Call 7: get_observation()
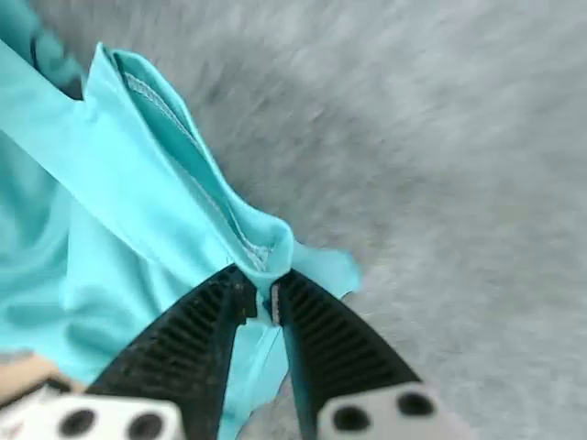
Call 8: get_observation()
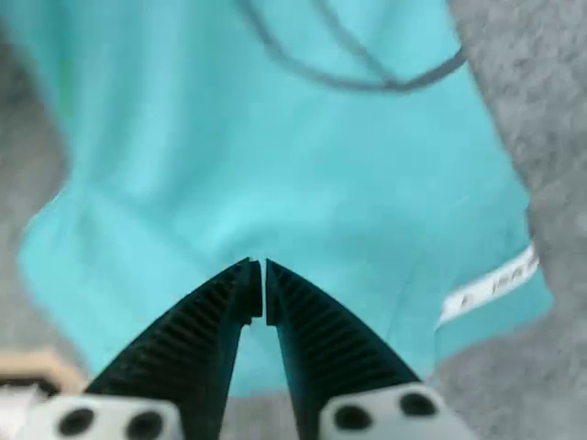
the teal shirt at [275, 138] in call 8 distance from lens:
0.164 metres.
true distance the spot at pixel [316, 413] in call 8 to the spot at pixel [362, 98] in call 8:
0.115 metres.
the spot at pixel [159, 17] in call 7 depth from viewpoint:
0.203 metres.
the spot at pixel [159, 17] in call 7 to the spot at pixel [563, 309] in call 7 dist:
0.294 metres.
